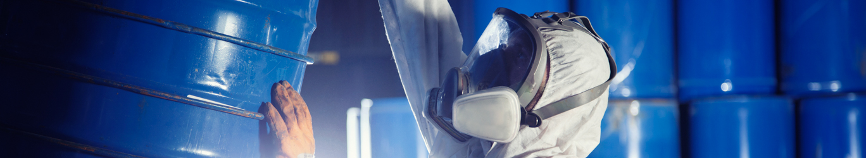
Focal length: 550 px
What is the distance between the camera and the full-face respirator mask? I need it in centimetres. Leave out the unit.
77.4
Depth to pixel <228, 129>, please. I need it in centimetres. Leave out the unit.
66.2
Estimate the distance that separates the full-face respirator mask @ <508, 78> and pixel <228, 129>. I need it in centimetres. Leave out the unit.
37.6
In this picture, how far from the camera is pixel <25, 5>? I need it in centimetres. Leave out the unit.
58.2
Guess how far pixel <204, 55> is from the lens. I need it in centimetres. Leave out the unit.
62.1
